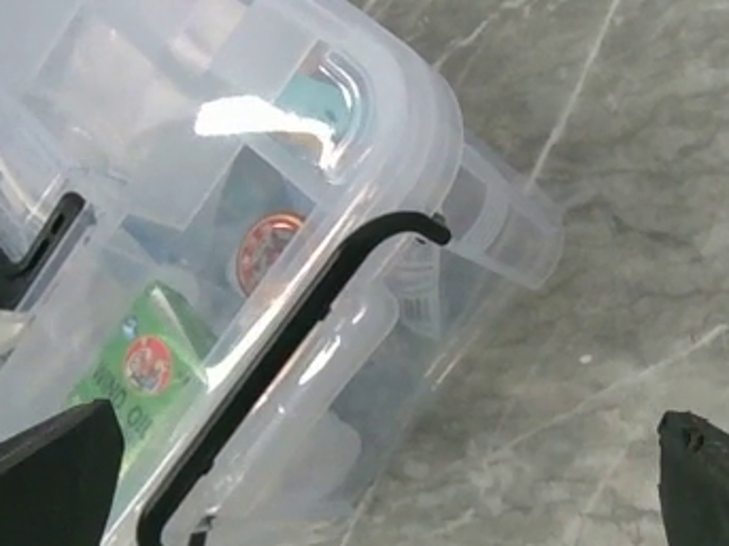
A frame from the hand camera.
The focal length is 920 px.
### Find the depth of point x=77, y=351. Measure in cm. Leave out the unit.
25.0

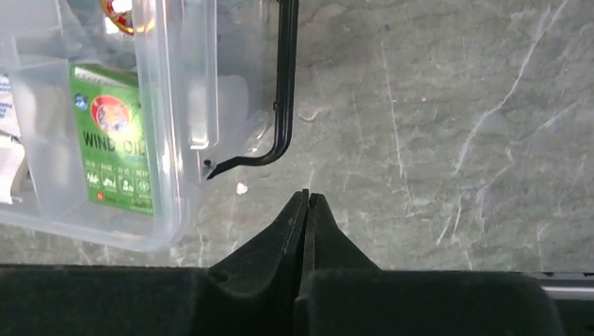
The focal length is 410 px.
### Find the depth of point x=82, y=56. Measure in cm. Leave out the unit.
16.0

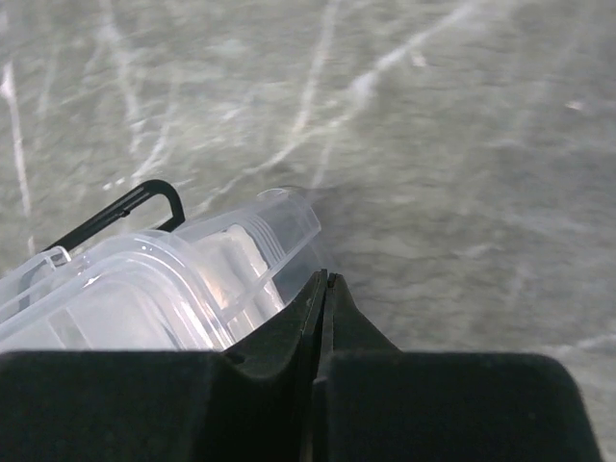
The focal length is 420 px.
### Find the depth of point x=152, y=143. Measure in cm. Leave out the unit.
26.2

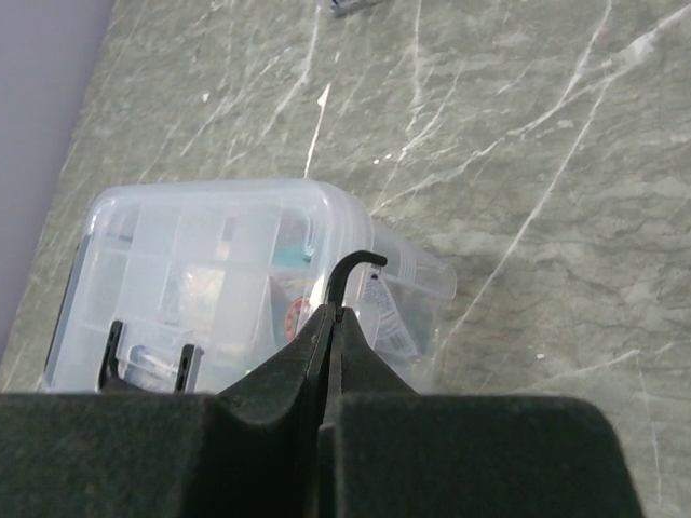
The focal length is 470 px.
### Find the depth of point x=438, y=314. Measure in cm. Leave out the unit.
29.4

